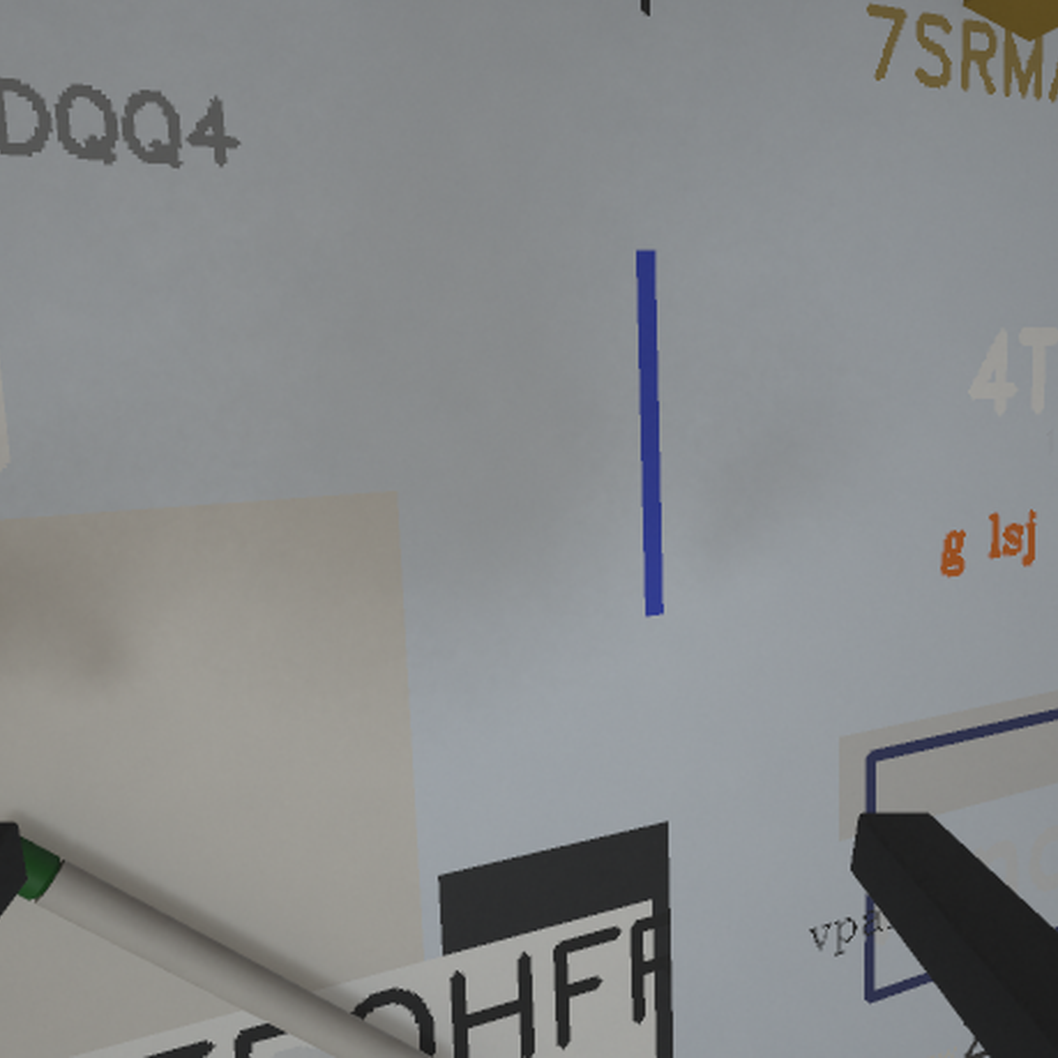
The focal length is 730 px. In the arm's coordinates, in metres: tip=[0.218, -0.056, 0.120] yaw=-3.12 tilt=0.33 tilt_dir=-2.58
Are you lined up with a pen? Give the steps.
Pen: pixel (201, 960)
Where the gripper would land: (366, 708)
Offset right in the picture ≈ -0.032 m
Offset up in the picture ≈ -0.040 m
Picture right, in the arm's axes = (cos(yaw), sin(yaw)) = (cos(-3.12), sin(-3.12)) = (-1.000, -0.022)
Picture up, in the arm's axes = (-sin(yaw), cos(yaw)) = (0.022, -1.000)
Move = offset right × picture right + offset up × picture up = -0.032 × (-1.000, -0.022) + (-0.040) × (0.022, -1.000) = (0.031, 0.041) m
New position = tip + move = (0.218, -0.056) + (0.031, 0.041) = (0.249, -0.015) m
Length of the move = √(0.031² + 0.041²) = 0.051 m
Lined up (within 0.02 m)? 0.051 ≥ 0.02, so no
